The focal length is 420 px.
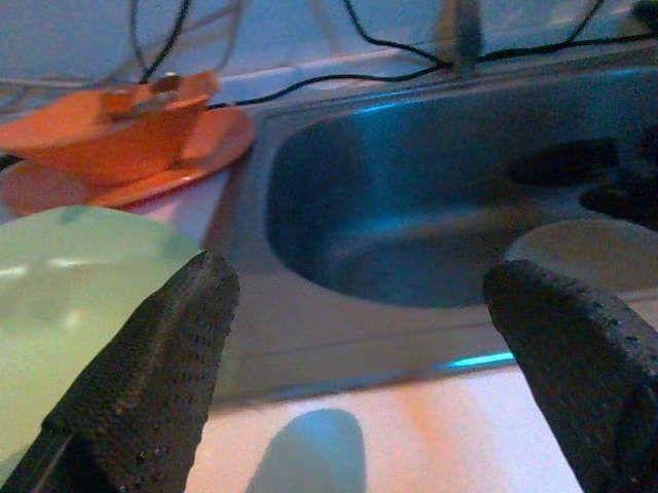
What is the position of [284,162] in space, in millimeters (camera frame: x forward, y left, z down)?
(413, 46, -85)

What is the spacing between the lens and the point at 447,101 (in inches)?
19.15

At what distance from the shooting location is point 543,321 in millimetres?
81

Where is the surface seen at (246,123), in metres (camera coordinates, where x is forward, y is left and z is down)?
(0.432, 0.088, -0.130)

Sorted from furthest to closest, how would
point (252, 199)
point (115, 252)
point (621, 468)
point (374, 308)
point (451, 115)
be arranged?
point (451, 115) > point (252, 199) > point (115, 252) > point (374, 308) > point (621, 468)

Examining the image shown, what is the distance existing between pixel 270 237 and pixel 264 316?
0.091 m

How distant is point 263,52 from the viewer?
1.777 ft

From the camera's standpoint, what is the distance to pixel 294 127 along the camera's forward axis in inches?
17.84

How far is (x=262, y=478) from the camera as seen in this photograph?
0.132 m

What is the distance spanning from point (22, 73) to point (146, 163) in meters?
0.327

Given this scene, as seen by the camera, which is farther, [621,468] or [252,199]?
[252,199]

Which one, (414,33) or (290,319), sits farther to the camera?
(414,33)

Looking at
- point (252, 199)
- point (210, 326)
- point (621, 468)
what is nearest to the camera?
point (621, 468)

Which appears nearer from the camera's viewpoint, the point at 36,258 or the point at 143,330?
the point at 143,330

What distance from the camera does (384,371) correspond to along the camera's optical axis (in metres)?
0.158

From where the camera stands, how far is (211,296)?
0.087 metres

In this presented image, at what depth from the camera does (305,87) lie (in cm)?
55.5

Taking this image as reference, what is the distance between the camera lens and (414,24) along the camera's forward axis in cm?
52.9

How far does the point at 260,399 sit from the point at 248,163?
0.258 metres

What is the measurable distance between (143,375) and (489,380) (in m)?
0.125

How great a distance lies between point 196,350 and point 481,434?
0.101m

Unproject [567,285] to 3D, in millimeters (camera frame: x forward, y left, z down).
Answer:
(77, -45, 7)

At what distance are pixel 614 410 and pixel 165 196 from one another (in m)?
0.337
